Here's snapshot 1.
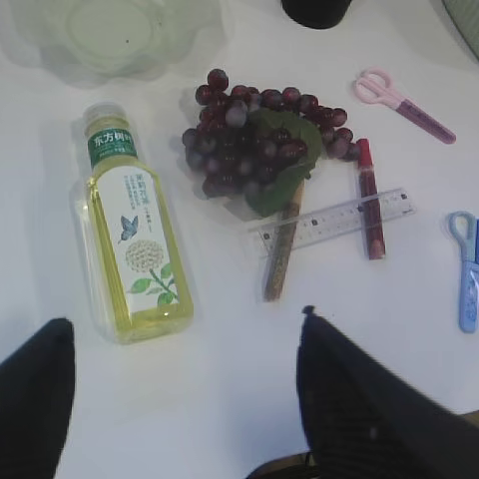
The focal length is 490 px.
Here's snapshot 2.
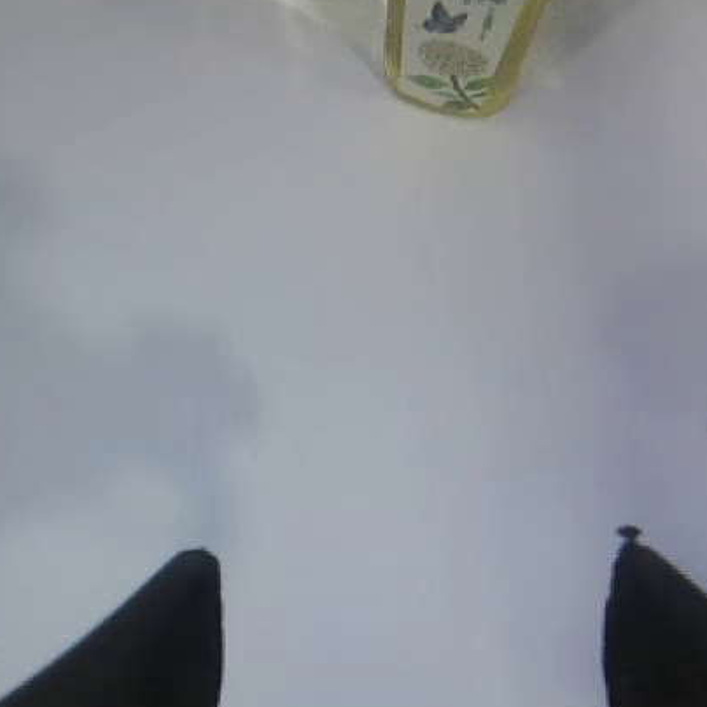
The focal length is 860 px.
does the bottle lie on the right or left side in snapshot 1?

left

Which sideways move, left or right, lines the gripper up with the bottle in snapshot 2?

right

